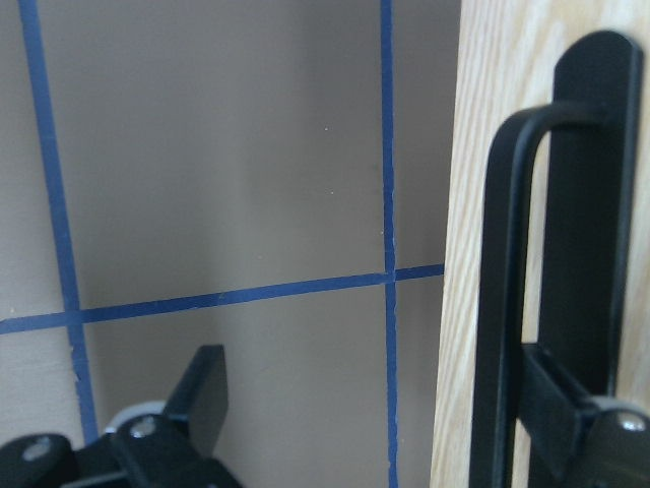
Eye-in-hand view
- Please tell me the depth of the spot at x=501, y=291 as seen from the camera. Measure in m. Leave out the unit.
= 0.14
- the depth at the spot at x=456, y=264? Measure in m. Leave out the unit.
= 0.22
- Camera distance of the spot at x=379, y=77? Measure in m. Leave out the unit.
= 0.37
- What's the 3D distance the spot at x=19, y=102 to the spot at x=223, y=141? Measure in m. Leave out the unit.
= 0.13
